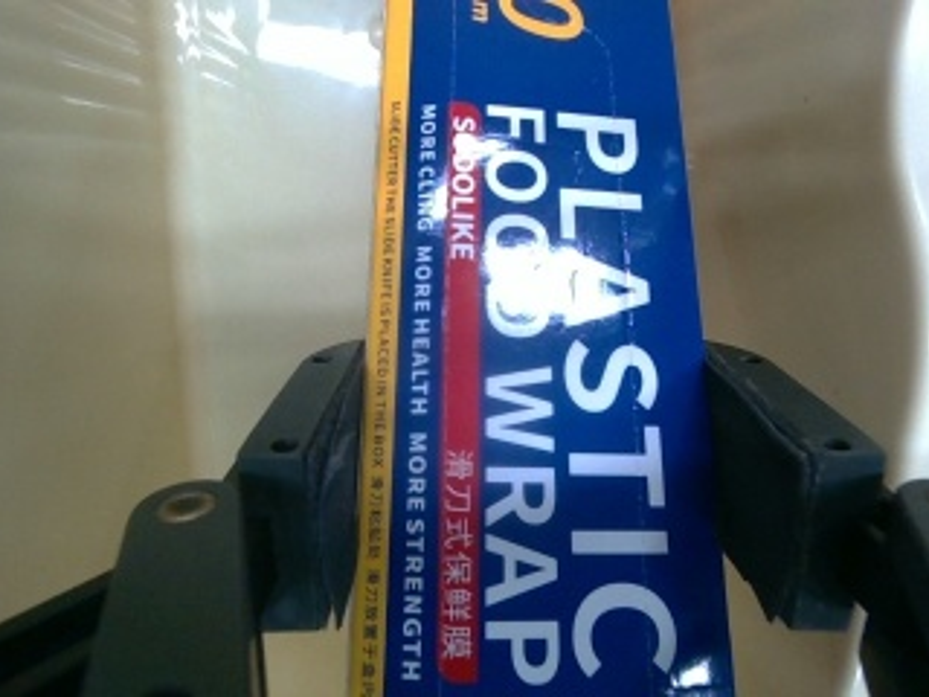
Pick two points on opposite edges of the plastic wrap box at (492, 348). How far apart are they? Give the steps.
Physical size ≈ 4.9 cm
Endpoints: (367, 348), (704, 348)
Apparent size = 704 - 367 = 337 px
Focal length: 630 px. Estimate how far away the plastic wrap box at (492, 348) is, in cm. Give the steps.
Depth = focal length × physical size / apparent size = 630 × 4.9 / 337 = 9.2 cm
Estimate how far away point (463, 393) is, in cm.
8.7
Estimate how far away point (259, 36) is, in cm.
19.8
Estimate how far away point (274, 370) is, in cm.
22.8
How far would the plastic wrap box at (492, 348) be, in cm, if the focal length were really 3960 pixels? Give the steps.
Depth = focal length × physical size / apparent size = 3960 × 4.9 / 337 = 57.6 cm
